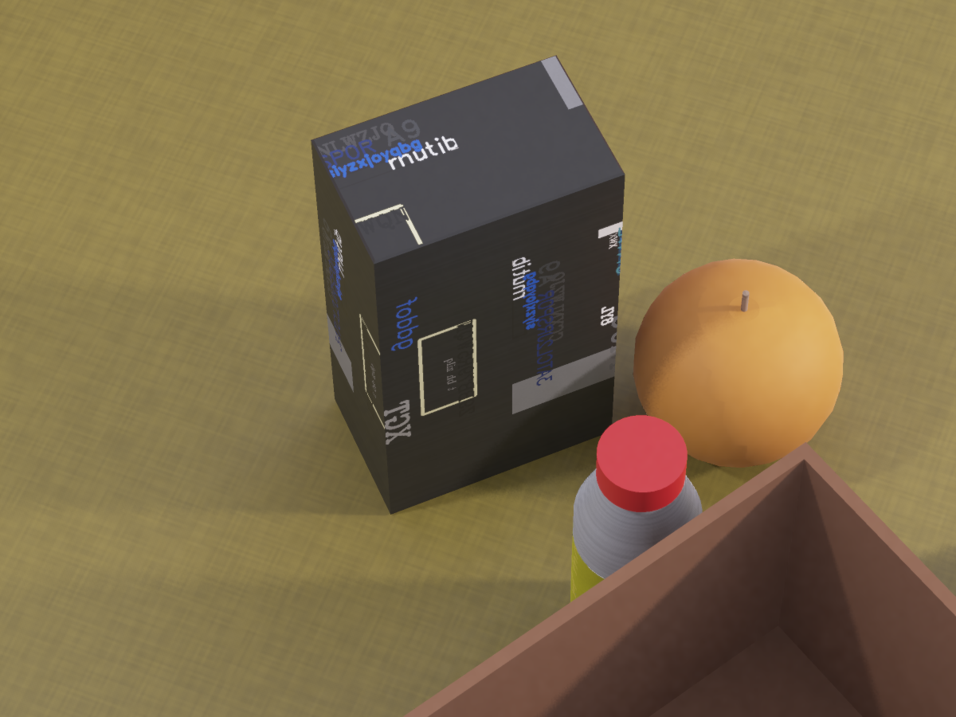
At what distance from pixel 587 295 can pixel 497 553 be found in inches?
4.55

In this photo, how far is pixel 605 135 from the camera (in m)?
1.225

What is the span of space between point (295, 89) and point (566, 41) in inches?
4.53

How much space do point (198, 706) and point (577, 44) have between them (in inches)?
13.33

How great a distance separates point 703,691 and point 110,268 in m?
0.297

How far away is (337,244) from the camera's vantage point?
40.87 inches

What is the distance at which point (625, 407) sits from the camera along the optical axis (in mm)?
1152

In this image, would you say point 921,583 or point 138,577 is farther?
point 138,577

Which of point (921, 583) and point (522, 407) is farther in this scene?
point (522, 407)

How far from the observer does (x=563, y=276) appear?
1.043 m

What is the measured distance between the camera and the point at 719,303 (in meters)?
1.092

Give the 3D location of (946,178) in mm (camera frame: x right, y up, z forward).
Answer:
(189, 73, 1211)

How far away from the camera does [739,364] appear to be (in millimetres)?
1082

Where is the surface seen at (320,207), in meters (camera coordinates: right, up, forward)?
(-0.055, 0.053, 1.044)

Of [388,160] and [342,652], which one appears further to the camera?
[342,652]

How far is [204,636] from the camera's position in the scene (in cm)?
109.9

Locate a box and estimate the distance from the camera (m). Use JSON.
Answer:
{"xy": [471, 280], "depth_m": 1.022}

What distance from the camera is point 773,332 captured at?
3.562ft
